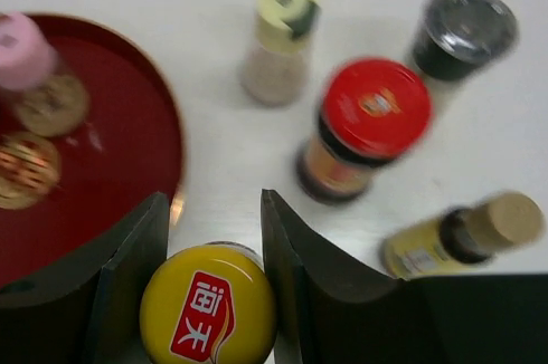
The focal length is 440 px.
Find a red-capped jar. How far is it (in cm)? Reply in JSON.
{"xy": [375, 109], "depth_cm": 26.1}
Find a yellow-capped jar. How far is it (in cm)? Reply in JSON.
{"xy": [208, 308], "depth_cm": 9.9}
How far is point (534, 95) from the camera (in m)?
0.419
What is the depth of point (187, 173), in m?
0.386
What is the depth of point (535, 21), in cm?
45.2
